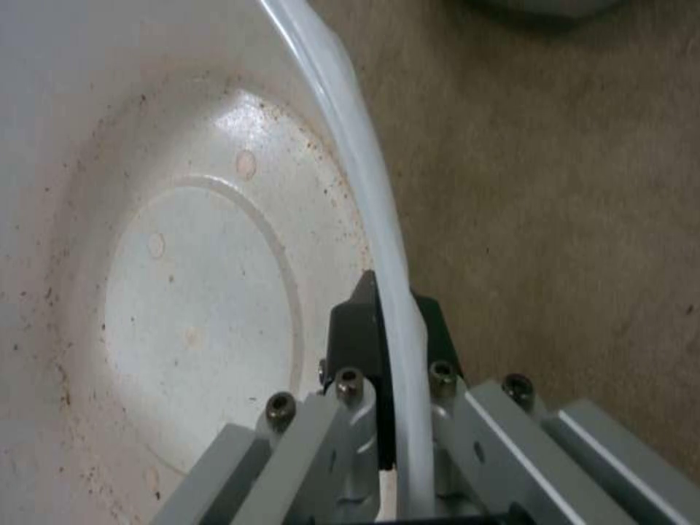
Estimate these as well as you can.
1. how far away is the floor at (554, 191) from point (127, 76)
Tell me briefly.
About 667 mm, straight-line.
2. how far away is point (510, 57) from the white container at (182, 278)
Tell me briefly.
About 676 mm, straight-line.
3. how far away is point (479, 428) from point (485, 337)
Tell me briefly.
About 689 mm, straight-line.
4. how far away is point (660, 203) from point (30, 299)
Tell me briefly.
About 759 mm, straight-line.
